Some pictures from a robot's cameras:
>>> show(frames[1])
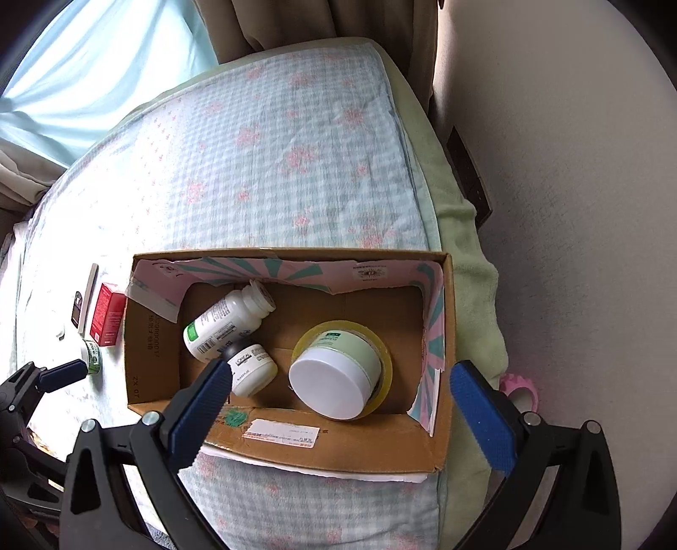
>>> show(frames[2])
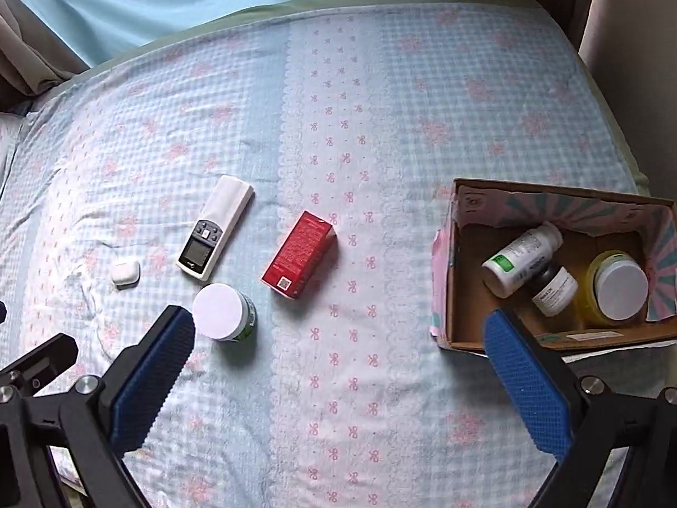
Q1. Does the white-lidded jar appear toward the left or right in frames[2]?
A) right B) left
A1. B) left

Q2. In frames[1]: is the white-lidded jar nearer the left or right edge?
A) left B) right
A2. A) left

